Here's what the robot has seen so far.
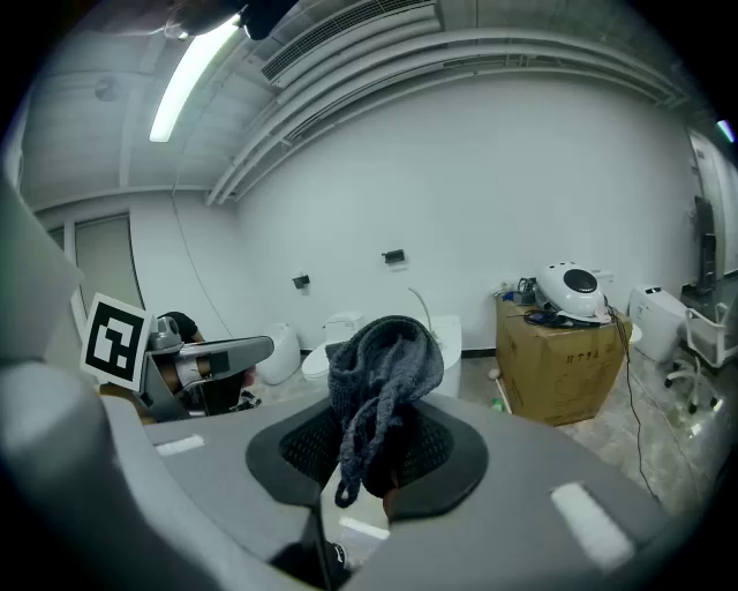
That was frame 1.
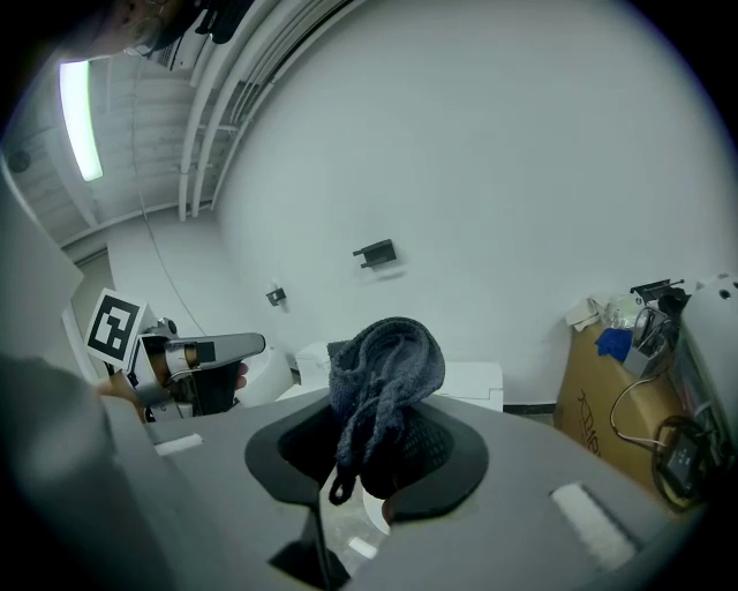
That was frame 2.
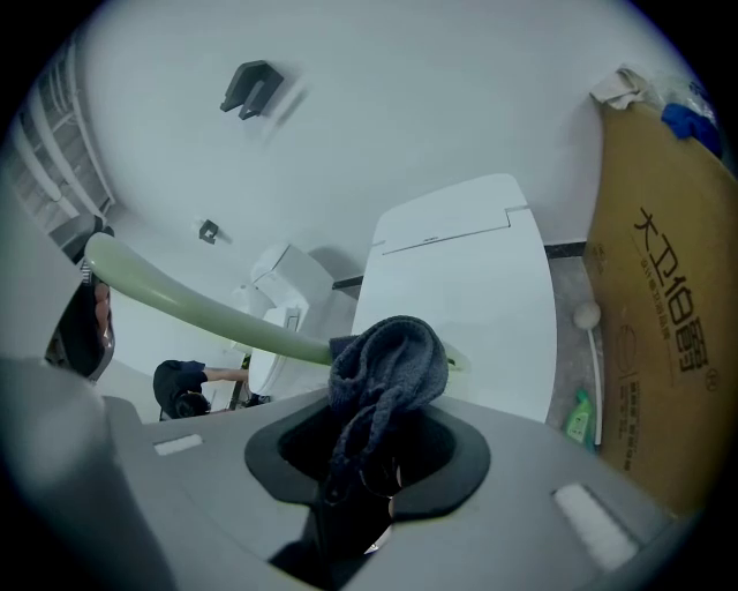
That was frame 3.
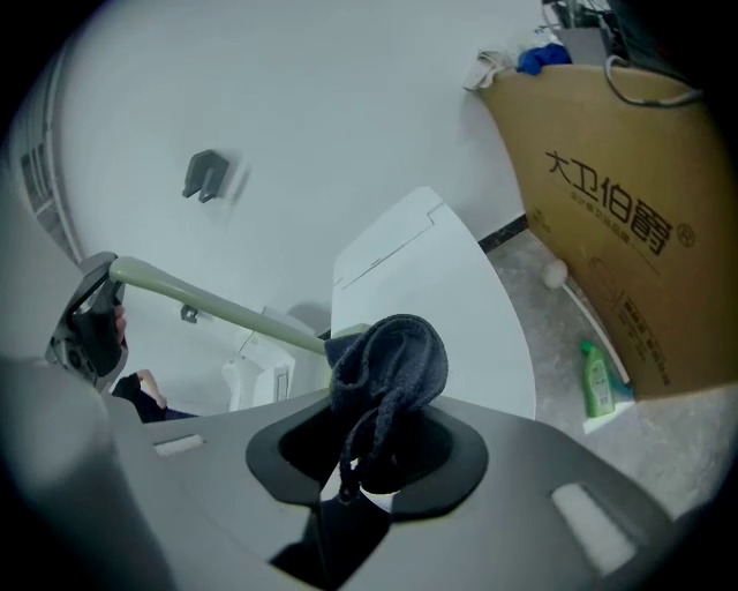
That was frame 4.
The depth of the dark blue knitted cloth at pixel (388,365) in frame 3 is 0.09 m.
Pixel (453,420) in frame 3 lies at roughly 0.06 m from the camera.
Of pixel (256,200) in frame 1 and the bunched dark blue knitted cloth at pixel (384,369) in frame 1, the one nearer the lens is the bunched dark blue knitted cloth at pixel (384,369) in frame 1.
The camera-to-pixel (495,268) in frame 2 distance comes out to 0.59 m.
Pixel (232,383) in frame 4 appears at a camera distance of 1.40 m.
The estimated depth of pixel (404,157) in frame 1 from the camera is 1.21 m.
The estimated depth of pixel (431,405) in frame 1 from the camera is 0.08 m.
